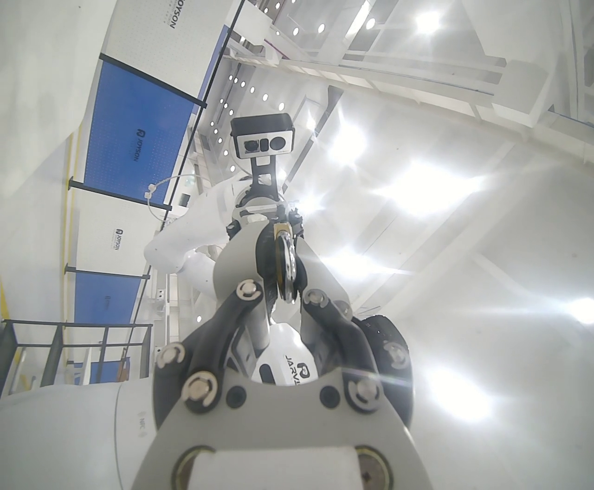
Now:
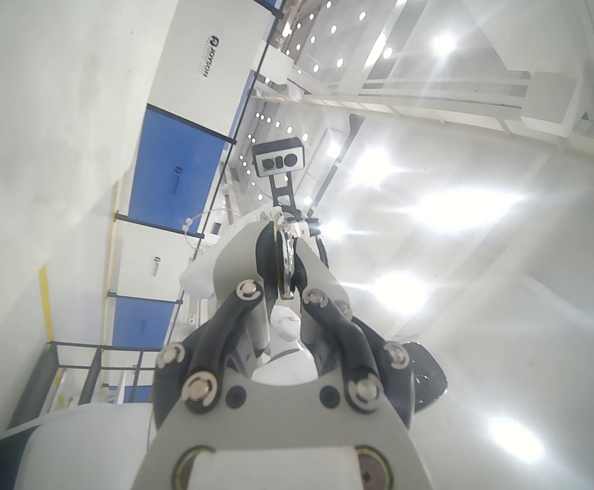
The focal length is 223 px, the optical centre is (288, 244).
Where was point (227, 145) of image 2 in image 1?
[196, 108]
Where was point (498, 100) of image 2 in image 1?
[473, 85]
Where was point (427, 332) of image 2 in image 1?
[388, 304]
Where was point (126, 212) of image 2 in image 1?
[82, 179]
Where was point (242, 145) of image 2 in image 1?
[214, 109]
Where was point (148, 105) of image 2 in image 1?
[103, 55]
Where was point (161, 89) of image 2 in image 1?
[120, 39]
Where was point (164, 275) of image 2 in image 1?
[127, 249]
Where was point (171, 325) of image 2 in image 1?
[138, 301]
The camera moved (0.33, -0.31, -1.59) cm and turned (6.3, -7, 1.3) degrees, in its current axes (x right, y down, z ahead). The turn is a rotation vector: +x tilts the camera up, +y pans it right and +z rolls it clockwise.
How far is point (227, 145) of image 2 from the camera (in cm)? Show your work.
In image 1: (196, 108)
Lens distortion: small
Corrected for the turn = (196, 108) rotated by (-6.3, 7, -1.3) degrees = (228, 146)
Parallax in x = 228 − 227 = 1 px, too small to triangulate
Estimated depth ≈ 285.2 cm
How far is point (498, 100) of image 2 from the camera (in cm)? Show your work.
In image 1: (473, 85)
Lens distortion: too large to triangulate
Estimated depth ≈ 326.9 cm
